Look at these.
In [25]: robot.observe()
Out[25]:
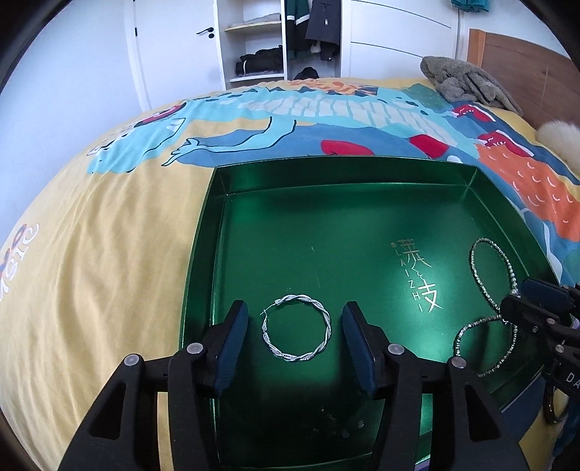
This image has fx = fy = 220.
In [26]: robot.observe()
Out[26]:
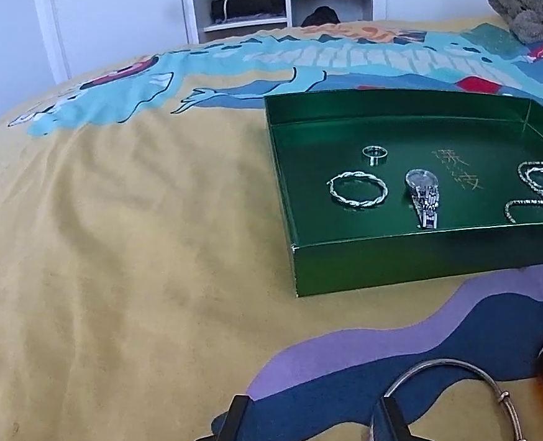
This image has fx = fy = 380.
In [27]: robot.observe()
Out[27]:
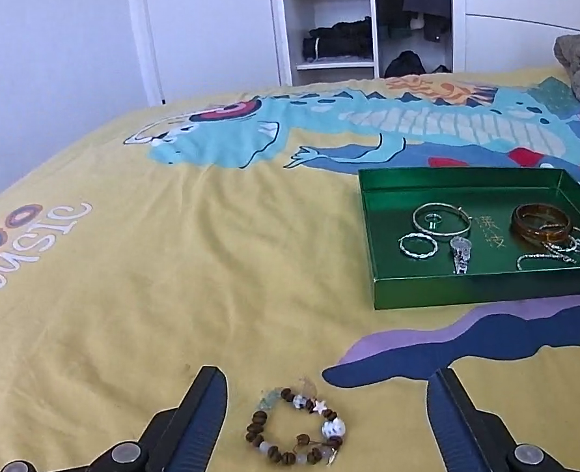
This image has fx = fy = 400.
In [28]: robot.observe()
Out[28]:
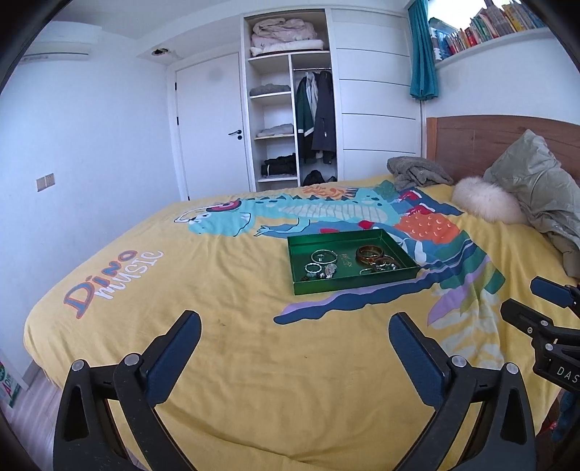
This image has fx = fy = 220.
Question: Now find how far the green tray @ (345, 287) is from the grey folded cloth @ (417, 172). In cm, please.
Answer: 77.3

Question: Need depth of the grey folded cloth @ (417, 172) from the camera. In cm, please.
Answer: 90.2

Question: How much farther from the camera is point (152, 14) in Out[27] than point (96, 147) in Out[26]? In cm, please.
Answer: 178.3

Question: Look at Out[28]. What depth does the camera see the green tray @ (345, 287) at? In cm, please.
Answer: 47.0

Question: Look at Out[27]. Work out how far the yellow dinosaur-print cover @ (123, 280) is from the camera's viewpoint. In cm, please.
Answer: 42.4

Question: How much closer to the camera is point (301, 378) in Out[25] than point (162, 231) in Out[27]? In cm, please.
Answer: 40.0

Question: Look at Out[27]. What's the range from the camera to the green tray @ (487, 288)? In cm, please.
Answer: 31.8

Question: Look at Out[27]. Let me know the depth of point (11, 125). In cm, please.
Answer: 151.0

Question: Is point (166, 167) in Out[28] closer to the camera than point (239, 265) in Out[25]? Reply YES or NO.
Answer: NO

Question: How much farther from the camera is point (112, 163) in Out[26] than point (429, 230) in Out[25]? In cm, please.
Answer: 18.5

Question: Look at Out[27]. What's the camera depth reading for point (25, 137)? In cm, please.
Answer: 160.3

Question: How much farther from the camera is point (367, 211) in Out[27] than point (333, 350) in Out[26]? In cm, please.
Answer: 31.1

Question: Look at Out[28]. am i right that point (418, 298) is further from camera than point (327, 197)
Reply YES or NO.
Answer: NO

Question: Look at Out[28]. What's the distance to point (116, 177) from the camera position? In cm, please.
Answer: 145.0

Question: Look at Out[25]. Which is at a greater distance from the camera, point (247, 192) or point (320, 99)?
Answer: point (320, 99)

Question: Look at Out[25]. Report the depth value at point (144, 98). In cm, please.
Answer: 146.5

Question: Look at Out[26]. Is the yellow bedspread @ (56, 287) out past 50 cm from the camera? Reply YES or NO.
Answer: NO

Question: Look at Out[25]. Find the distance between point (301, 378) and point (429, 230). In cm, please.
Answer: 15.5

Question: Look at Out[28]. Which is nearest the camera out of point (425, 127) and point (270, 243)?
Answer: point (270, 243)

